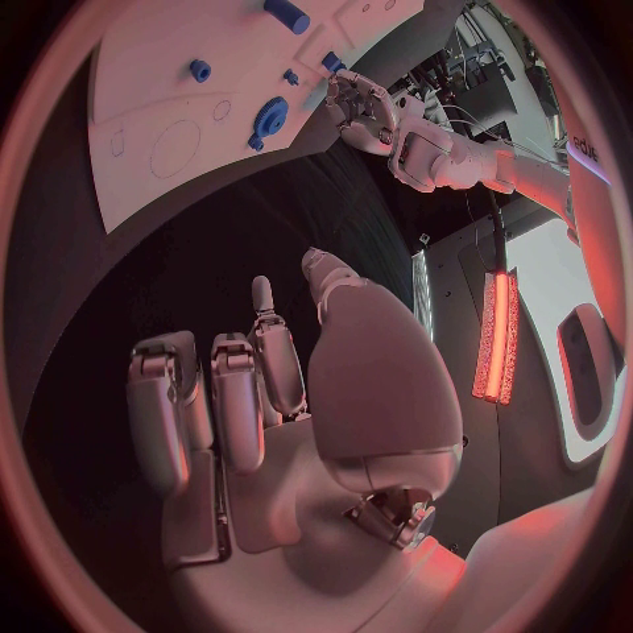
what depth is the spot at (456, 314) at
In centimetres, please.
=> 159.9 cm
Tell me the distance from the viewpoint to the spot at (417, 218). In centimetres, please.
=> 236.8 cm
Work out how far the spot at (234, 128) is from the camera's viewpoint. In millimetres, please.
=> 177 mm
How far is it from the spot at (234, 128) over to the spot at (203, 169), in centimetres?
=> 6.4 cm
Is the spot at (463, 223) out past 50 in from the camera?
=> yes
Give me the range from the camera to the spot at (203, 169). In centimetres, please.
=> 19.6 cm
